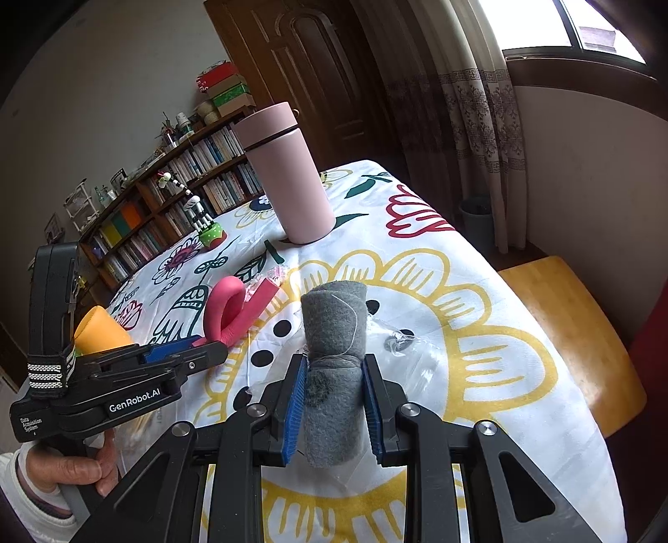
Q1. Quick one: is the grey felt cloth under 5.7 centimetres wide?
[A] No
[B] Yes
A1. [B] Yes

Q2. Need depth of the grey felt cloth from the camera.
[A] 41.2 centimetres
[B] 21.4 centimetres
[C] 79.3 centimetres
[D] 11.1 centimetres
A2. [D] 11.1 centimetres

